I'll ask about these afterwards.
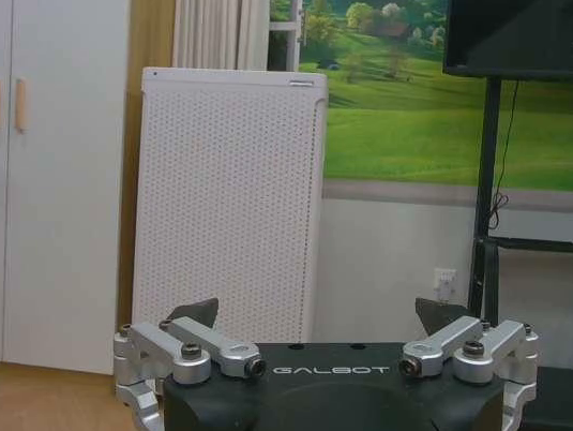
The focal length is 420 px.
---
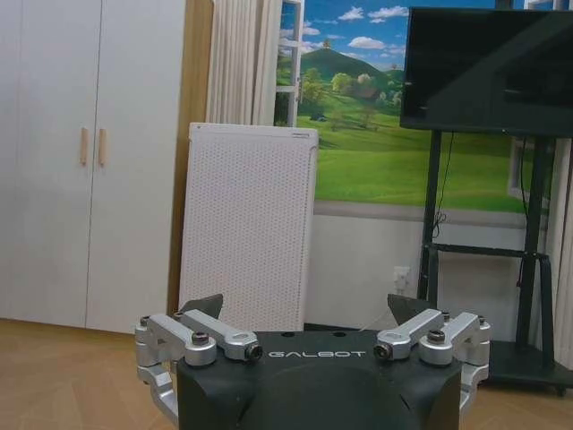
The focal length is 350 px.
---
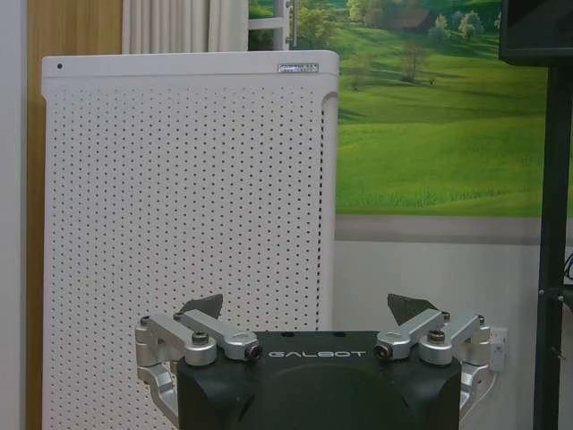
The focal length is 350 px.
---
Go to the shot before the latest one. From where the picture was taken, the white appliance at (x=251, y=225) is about 5 ft away.
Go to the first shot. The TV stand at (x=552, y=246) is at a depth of 4 ft.
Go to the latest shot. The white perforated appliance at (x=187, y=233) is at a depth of 2 ft.
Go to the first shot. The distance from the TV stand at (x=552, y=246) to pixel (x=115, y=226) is 5 ft.
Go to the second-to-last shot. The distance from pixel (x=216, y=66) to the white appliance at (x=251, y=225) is 3 ft.
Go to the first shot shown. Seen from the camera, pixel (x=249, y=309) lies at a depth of 4 ft.
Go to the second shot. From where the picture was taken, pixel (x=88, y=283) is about 5 ft away.
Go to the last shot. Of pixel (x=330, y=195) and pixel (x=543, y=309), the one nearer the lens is pixel (x=330, y=195).
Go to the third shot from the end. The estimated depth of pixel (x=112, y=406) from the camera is 4 ft.
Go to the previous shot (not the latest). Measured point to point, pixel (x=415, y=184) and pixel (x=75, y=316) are 6 ft apart.
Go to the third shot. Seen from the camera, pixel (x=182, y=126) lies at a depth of 2 ft.
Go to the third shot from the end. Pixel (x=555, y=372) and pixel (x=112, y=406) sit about 5 ft from each other.
